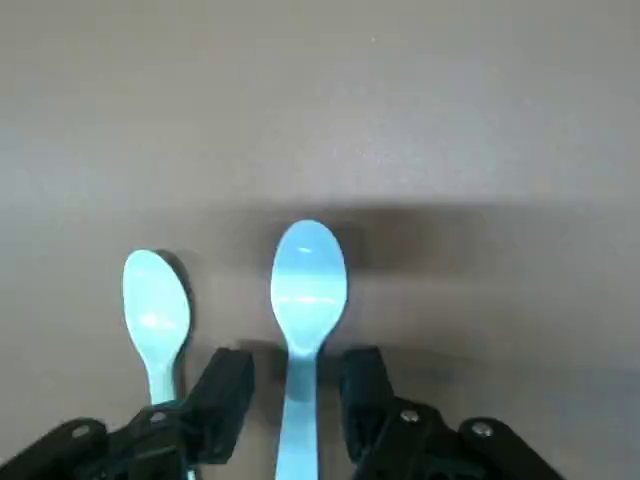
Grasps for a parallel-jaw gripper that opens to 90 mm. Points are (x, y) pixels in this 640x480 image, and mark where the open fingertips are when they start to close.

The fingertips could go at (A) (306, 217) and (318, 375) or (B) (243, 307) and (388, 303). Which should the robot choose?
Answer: B

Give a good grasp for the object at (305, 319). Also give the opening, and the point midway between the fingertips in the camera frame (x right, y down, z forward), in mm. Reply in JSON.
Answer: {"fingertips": [[250, 308], [380, 304]], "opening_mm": 58, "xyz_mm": [-4, 27, 168]}

